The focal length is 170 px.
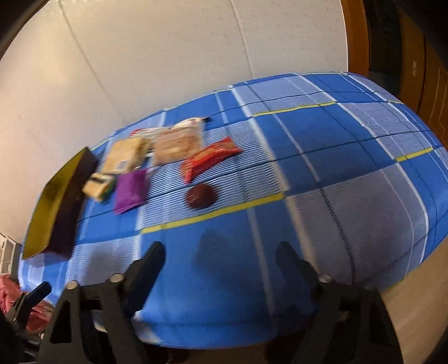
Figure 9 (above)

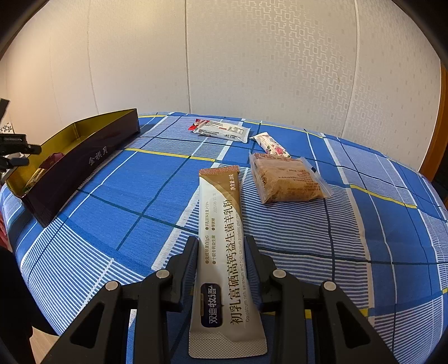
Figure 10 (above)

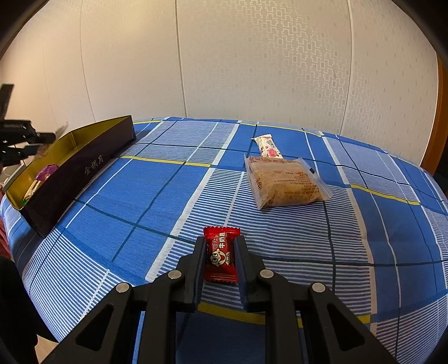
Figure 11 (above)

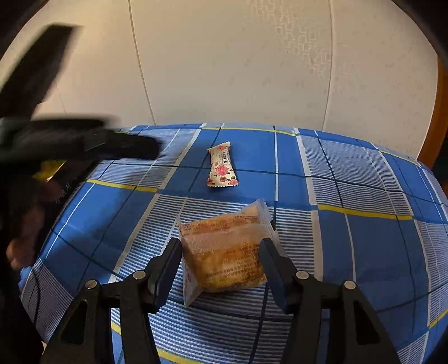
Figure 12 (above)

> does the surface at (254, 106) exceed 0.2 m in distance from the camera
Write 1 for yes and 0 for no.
1
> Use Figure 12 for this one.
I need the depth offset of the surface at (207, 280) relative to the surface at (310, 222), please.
Something like -0.043 m.
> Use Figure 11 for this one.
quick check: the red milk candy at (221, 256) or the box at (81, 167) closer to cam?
Pretty sure it's the red milk candy.
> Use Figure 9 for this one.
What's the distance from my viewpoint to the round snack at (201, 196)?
Maybe 0.175 m.
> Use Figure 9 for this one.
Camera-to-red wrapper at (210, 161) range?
About 0.209 m from the camera.
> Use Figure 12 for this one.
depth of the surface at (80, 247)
0.144 m.
